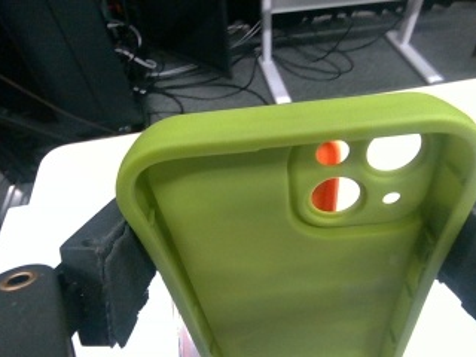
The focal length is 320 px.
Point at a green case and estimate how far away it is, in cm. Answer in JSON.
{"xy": [296, 280], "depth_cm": 9.6}
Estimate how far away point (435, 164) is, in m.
0.077
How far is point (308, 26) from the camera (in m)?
1.870
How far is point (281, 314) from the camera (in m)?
0.110
